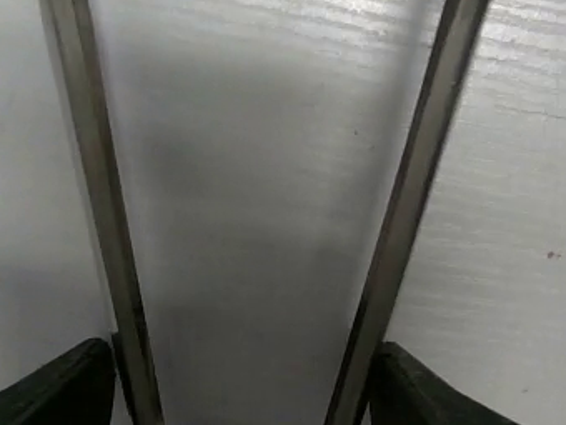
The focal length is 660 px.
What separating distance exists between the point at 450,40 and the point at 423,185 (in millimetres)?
29

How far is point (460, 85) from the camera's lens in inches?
5.35

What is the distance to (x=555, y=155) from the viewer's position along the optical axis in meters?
0.14

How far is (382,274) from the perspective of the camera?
0.14 meters

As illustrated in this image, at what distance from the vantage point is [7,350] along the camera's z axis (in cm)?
14.6

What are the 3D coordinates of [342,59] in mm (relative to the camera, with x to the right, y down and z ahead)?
(12, -30, 134)

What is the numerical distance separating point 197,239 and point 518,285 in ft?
0.24

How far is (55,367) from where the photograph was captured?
11.9 centimetres

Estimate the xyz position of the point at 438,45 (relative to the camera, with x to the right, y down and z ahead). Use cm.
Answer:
(3.1, -3.3, 13.4)

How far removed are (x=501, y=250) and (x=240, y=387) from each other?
0.07 meters

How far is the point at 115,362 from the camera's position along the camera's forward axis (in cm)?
14.8

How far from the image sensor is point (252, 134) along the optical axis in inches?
5.39

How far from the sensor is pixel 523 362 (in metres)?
0.15

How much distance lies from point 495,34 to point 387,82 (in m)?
0.02

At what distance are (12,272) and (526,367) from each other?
0.391 feet

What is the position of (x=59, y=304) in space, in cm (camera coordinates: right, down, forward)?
(-5.0, 2.1, 14.4)

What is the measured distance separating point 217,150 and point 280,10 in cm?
3.0

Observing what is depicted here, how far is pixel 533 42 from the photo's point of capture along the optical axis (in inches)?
5.30
